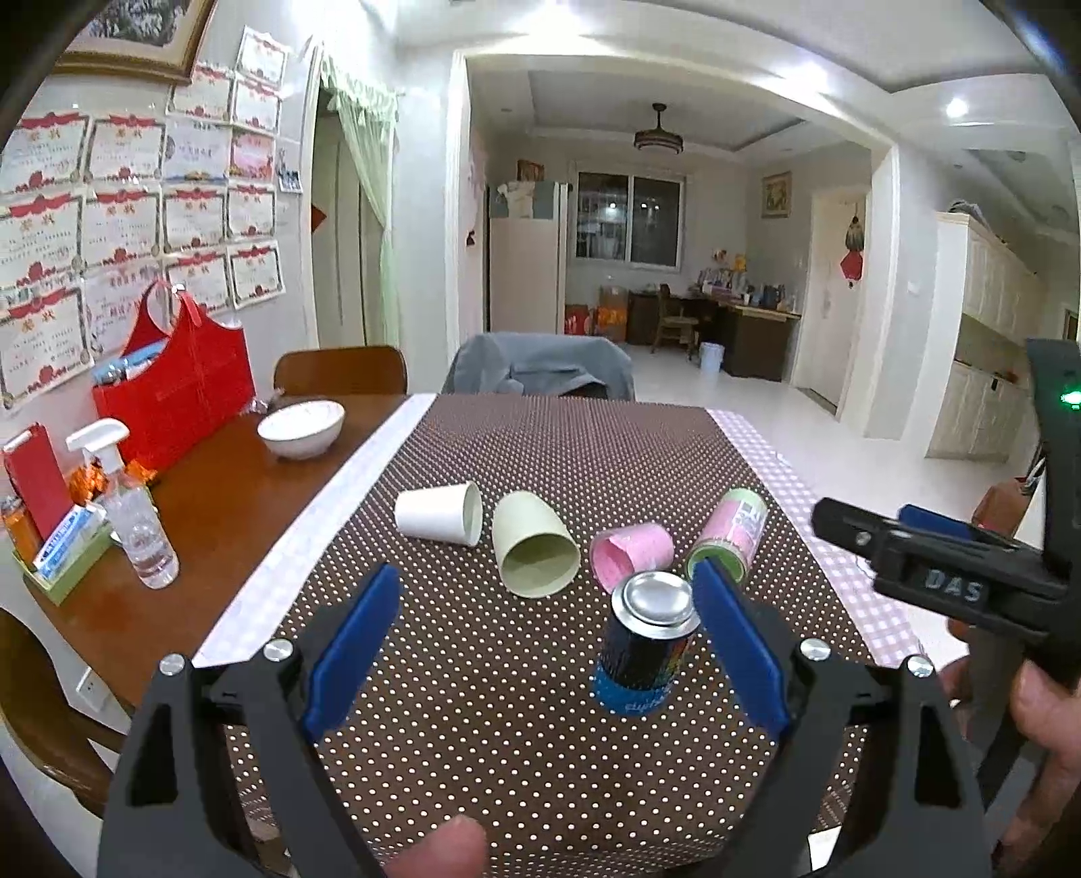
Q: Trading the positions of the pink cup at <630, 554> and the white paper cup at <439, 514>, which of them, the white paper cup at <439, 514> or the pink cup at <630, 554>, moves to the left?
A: The pink cup
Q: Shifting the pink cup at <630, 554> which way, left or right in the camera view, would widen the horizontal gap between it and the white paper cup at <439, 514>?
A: Right
